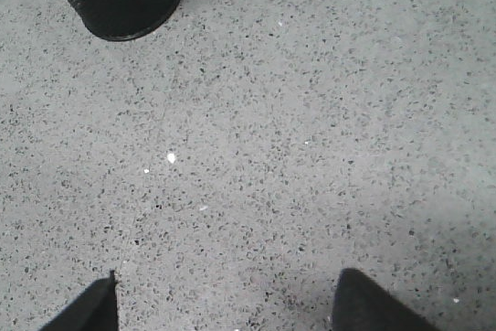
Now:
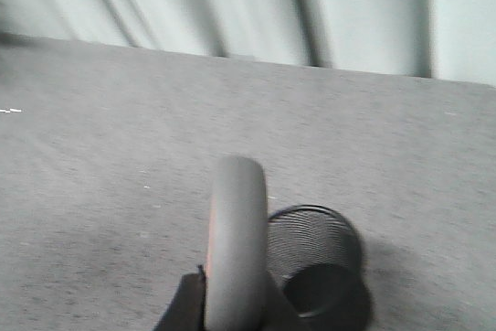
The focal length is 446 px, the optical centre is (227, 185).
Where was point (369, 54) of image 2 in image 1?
out of view
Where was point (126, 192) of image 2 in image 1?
out of view
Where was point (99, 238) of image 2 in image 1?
out of view
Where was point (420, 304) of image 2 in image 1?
out of view
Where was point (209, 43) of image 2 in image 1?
out of view
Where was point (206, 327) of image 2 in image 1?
on the gripper
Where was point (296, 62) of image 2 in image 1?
out of view
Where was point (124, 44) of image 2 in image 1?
out of view
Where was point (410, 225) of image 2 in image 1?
out of view
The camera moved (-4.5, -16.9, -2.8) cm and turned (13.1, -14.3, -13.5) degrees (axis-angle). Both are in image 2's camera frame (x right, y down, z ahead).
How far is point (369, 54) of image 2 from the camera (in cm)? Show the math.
Match in image 1: out of view, so can't triangulate
Depth: about 53.5 cm
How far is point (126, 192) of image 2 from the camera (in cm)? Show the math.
Match in image 1: out of view, so can't triangulate
Depth: about 56.7 cm
